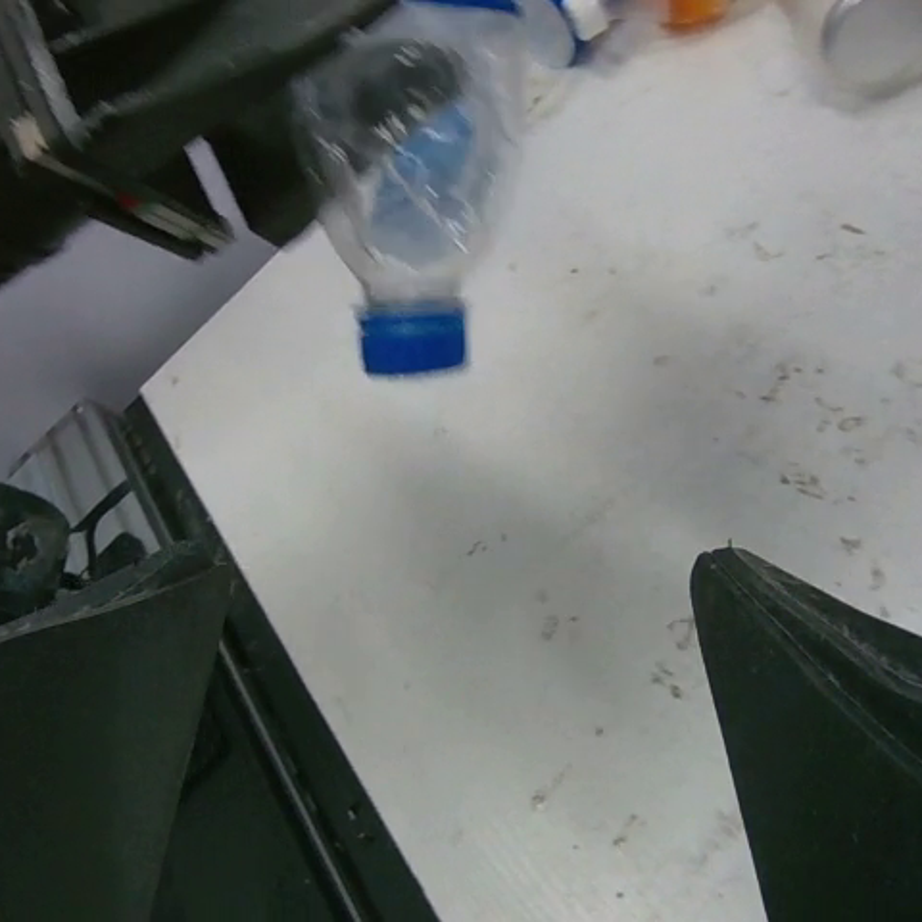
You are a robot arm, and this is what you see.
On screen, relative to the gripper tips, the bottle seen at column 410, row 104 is higher.
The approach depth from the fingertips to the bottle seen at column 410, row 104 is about 11.2 cm.
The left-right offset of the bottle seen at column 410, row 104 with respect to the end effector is 1.2 cm left.
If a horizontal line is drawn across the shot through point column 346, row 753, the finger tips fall above it.
